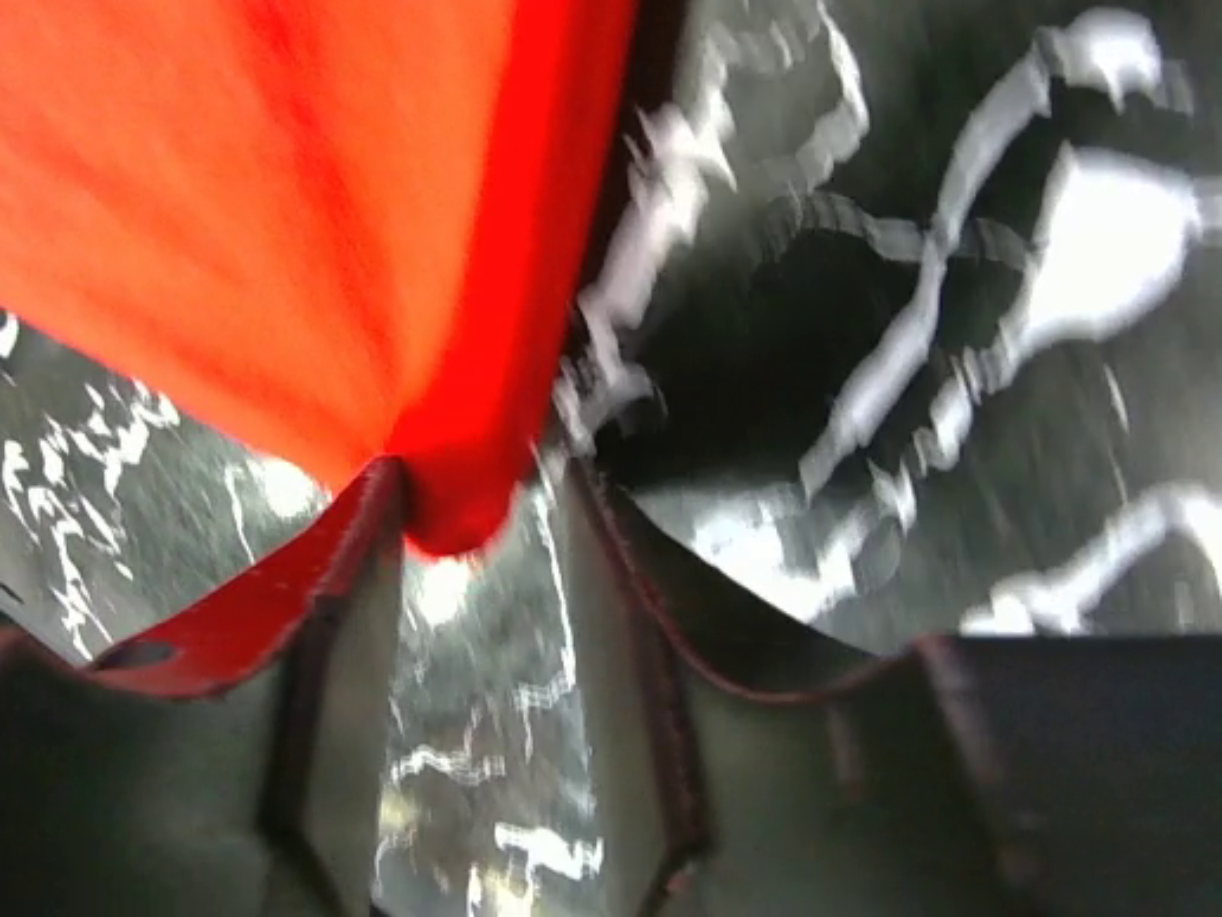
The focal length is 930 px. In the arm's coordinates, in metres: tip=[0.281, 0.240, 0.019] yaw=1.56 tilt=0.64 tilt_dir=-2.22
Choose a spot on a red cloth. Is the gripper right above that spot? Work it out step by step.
Red cloth: pixel (228, 74)
Spot straight below the gripper: (485, 475)
Offset right in the picture ≈ -0.045 m
Offset up in the picture ≈ 0.060 m
Picture right, in the arm's axes = (cos(yaw), sin(yaw)) = (cos(1.56), sin(1.56)) = (0.011, 1.000)
Picture up, in the arm's axes = (-sin(yaw), cos(yaw)) = (-1.000, 0.011)
Move = offset right × picture right + offset up × picture up = -0.045 × (0.011, 1.000) + 0.060 × (-1.000, 0.011) = (-0.060, -0.044) m
New position = tip + move = (0.281, 0.240) + (-0.060, -0.044) = (0.221, 0.196) m
Distance to move = √((-0.060)² + (-0.044)²) = 0.074 m
Lined up (within 0.02 m)? 0.074 ≥ 0.02, so no
